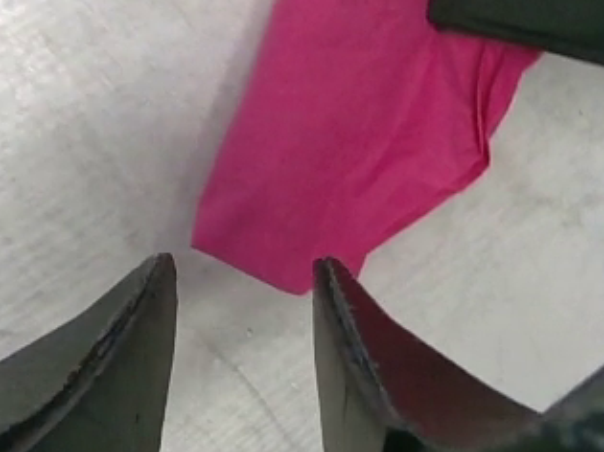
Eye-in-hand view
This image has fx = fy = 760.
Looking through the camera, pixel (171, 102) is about 20.8 cm away.
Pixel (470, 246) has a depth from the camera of 24.6 cm.
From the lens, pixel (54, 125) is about 19.9 cm away.
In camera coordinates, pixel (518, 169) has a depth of 24.7 cm.
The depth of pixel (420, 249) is 24.1 cm.
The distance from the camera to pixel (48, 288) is 20.6 cm.
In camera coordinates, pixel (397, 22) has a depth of 21.6 cm.
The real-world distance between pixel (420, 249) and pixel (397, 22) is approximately 7.1 cm.
